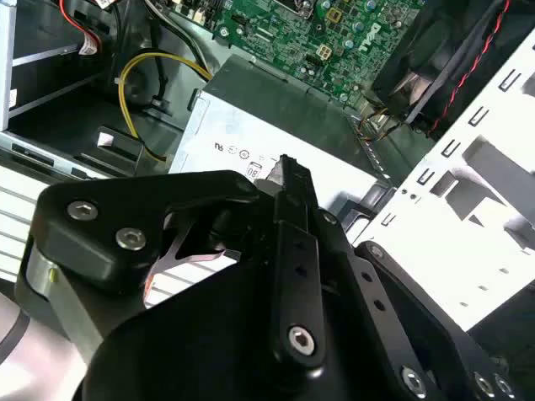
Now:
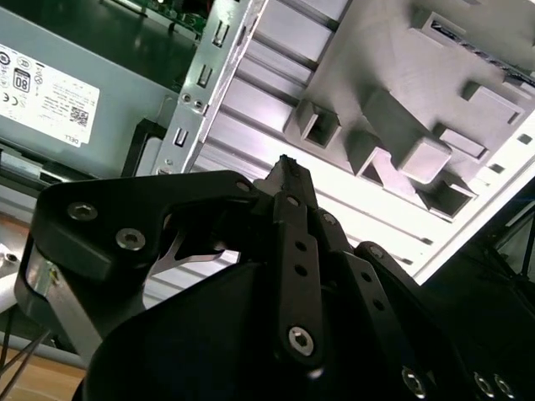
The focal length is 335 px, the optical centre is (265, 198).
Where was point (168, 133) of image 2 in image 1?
[378, 216]
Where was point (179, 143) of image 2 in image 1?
[385, 223]
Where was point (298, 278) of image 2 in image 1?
on the gripper
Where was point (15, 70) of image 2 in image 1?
[251, 163]
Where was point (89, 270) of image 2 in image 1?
on the gripper
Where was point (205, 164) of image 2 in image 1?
hidden
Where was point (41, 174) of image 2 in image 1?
hidden
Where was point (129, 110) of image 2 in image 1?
[339, 194]
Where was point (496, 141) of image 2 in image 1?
out of view
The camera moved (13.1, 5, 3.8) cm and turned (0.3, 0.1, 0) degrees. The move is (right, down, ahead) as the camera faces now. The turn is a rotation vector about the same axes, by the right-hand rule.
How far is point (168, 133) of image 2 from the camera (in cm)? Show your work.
In image 1: (378, 216)
Lens distortion: small
Without the rotation = (378, 216) rotated by (-0.3, -0.1, 0) degrees = (377, 218)
Parallax in x = 377 - 168 = 209 px
Pixels from centre = 377 - 265 = 112 px
Depth = (focal length × move right - pixels from centre × move ahead) / parallax = (335 × 13.1 - 112 × 3.8) / 209 = (4388.5 - 425.6) / 209 = 3962.9 / 209 = 19.0 cm
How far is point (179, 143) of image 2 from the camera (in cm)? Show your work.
In image 1: (385, 223)
Lens distortion: small
Without the rotation = (385, 223) rotated by (-0.3, -0.1, 0) degrees = (384, 225)
Parallax in x = 384 - 179 = 205 px
Pixels from centre = 384 - 265 = 119 px
Depth = (focal length × move right - pixels from centre × move ahead) / parallax = (335 × 13.1 - 119 × 3.8) / 205 = (4388.5 - 452.2) / 205 = 3936.3 / 205 = 19.2 cm
